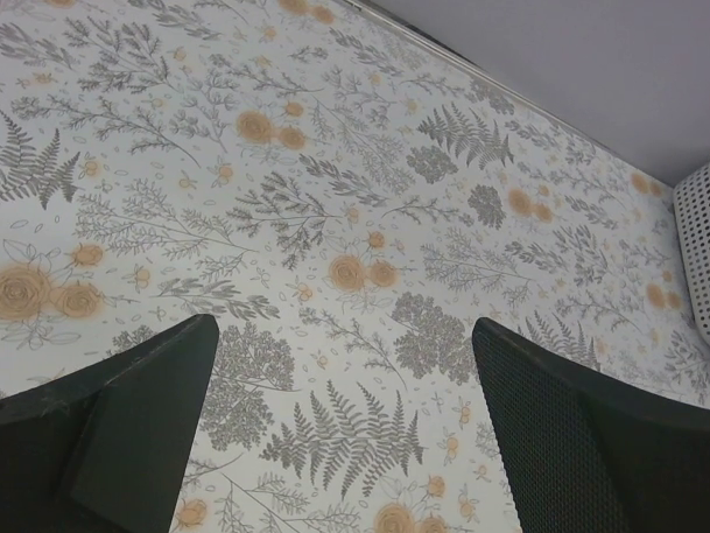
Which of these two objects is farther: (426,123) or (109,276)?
(426,123)

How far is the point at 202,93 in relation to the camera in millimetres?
466

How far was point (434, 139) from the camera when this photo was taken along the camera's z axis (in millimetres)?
588

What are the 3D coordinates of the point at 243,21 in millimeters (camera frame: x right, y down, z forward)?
(-129, -281, 522)

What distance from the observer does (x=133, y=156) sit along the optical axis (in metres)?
0.413

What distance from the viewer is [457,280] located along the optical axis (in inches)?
20.67

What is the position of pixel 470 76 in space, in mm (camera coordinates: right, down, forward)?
(167, -275, 666)

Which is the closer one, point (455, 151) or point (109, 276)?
point (109, 276)

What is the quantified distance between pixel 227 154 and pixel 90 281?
177 millimetres

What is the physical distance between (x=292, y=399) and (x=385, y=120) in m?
0.350

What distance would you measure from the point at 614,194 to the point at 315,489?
2.073 ft

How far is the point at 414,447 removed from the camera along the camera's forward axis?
434 mm

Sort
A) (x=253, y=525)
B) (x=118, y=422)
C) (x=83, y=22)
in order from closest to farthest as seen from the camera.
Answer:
1. (x=118, y=422)
2. (x=253, y=525)
3. (x=83, y=22)

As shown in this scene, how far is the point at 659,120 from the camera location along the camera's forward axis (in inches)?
28.55

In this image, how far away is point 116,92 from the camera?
1.402 feet

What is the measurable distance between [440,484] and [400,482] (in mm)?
43

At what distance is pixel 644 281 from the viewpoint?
0.674 m

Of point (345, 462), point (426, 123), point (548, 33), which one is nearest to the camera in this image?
point (345, 462)

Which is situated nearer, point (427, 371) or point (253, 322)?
point (253, 322)

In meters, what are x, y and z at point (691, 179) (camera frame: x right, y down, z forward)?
(0.545, -0.141, 0.744)

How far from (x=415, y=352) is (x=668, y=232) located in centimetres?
54.6

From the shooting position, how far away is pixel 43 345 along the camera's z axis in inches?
13.17

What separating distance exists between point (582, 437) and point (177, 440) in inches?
3.72
